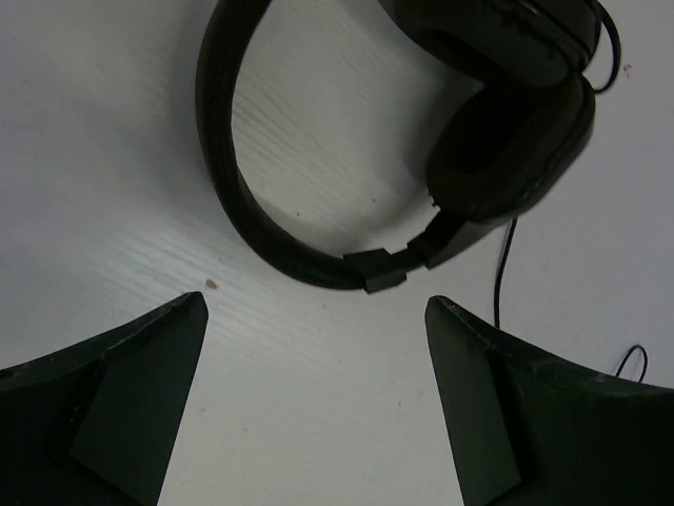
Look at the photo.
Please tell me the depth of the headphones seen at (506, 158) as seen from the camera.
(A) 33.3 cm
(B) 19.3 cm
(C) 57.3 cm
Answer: B
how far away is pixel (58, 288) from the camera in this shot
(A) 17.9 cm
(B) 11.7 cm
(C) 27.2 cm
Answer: A
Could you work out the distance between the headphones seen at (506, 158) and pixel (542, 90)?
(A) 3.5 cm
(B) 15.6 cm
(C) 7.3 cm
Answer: A
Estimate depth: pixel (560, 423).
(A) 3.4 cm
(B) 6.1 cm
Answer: B
